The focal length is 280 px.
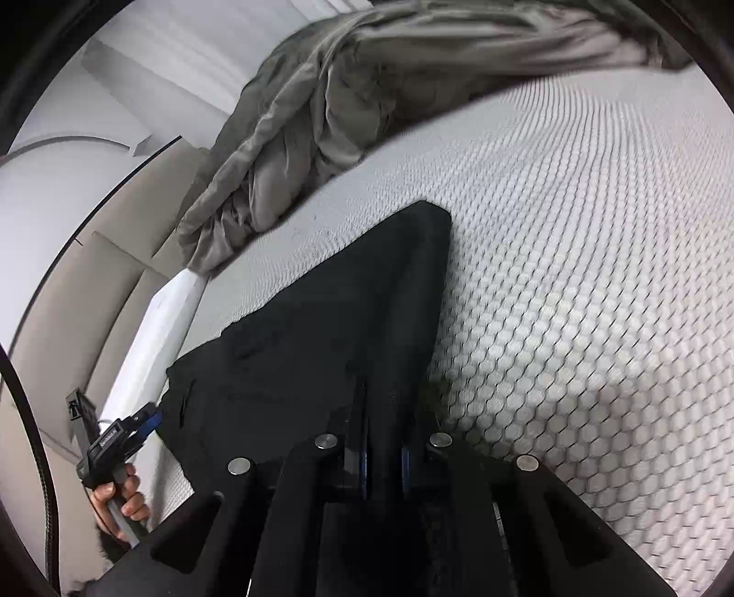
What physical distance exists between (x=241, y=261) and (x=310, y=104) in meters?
0.431

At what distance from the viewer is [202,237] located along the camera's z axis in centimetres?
69.9

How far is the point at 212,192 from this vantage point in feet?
1.866

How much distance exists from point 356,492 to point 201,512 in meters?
0.042

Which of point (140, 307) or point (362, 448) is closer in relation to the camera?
point (362, 448)

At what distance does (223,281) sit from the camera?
0.693 metres

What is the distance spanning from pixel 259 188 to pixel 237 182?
5.8cm

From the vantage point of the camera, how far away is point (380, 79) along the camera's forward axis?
46.3 centimetres

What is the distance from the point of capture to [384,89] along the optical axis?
489mm

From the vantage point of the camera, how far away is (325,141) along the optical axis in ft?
1.819

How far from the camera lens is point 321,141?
1.818 ft

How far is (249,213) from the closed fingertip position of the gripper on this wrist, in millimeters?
688

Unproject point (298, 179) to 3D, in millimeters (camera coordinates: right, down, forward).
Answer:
(-190, -327, 612)

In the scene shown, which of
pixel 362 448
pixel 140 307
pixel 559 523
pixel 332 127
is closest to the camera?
pixel 559 523

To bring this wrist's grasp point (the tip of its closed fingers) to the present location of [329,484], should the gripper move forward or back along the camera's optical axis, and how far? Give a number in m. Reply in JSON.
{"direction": "back", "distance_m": 0.063}

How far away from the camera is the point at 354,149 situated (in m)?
0.562

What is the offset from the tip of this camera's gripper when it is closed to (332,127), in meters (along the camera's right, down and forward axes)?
(-0.099, -0.450, 0.393)

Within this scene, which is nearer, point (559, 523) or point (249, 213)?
point (559, 523)

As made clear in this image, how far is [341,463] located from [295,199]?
0.700 meters

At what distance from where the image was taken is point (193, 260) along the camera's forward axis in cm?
75.5

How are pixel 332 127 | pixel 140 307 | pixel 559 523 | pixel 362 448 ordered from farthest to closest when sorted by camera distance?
pixel 140 307
pixel 332 127
pixel 362 448
pixel 559 523

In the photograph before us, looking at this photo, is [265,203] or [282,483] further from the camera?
[265,203]

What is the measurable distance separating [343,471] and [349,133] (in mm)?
663

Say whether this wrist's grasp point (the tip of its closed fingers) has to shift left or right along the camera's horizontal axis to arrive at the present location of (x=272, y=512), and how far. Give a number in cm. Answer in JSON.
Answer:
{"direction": "left", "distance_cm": 2.5}

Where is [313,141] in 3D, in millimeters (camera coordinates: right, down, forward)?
(-150, -407, 563)

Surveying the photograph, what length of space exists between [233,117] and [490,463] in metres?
0.761

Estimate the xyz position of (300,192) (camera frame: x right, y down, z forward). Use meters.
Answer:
(-0.193, -0.309, 0.648)
